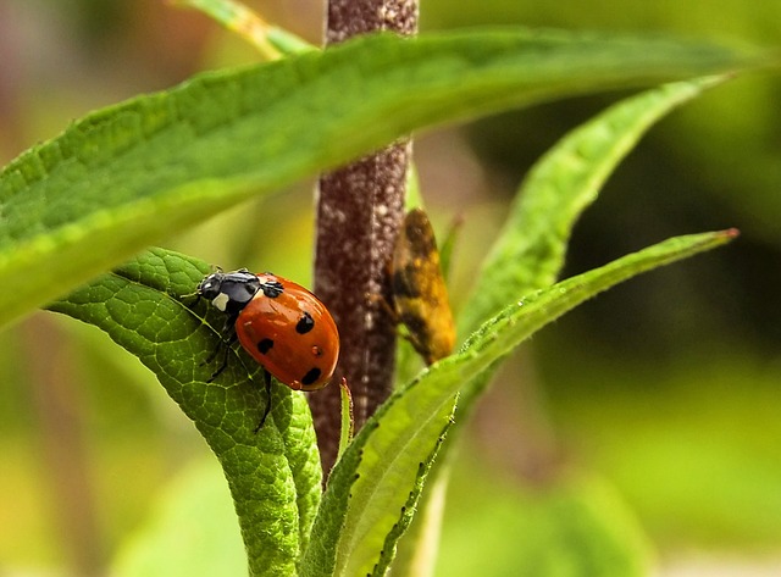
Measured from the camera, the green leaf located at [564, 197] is 0.065 m away.
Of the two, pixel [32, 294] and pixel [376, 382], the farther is pixel [376, 382].
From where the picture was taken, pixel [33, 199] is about 0.046 m away.
